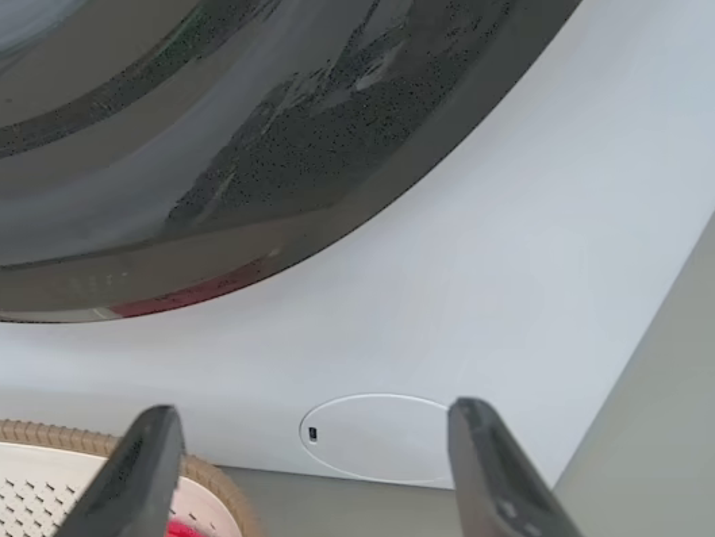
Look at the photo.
Distance of the surface at [472, 276] relative to the surface at [433, 428] (cm)? Return JSON.
=> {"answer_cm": 13.7}
Of the two, the surface at [433, 428] and the surface at [306, 134], which one is farther back? Return JSON.
=> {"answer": "surface at [433, 428]"}
Determine whether the surface at [364, 188] or the surface at [472, 276] is closer to the camera. Return JSON.
=> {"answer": "surface at [364, 188]"}
So how far away from us is the surface at [52, 483] in this picture (cm)? Return JSON.
=> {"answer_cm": 35.6}
If you measured straight from the surface at [364, 188] to the surface at [306, 134] with a ruler, what would you get (cm)? Return JSON.
=> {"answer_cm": 2.3}
How far is the surface at [52, 483] away from the surface at [357, 415] (cm)? Return JSON.
=> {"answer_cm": 17.9}
For this image, determine the depth of the surface at [357, 415]. I need it in cm. Return JSON.
=> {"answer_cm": 36.9}
